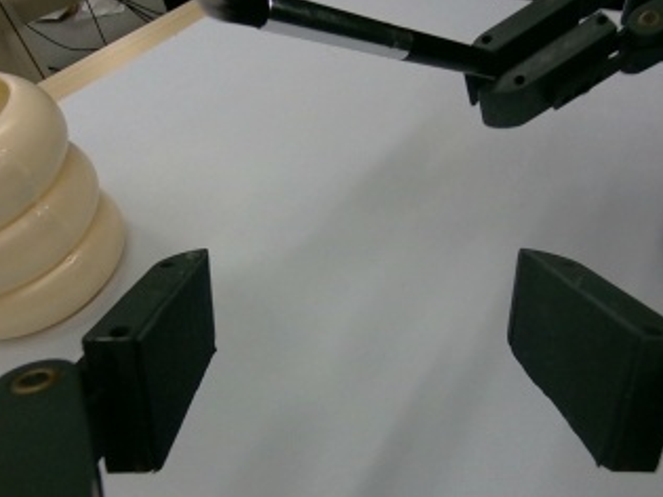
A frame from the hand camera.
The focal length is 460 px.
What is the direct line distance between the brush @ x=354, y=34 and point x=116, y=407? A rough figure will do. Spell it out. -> Ninety-four millimetres
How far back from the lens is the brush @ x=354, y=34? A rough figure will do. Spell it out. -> One hundred ten millimetres
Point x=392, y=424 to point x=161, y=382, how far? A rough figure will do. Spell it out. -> One hundred thirty-seven millimetres
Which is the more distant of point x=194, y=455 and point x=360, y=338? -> Point x=360, y=338
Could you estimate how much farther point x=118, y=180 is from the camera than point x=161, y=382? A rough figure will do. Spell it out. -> Two hundred thirty-one millimetres
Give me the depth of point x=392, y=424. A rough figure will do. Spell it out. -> One hundred eighty-nine millimetres
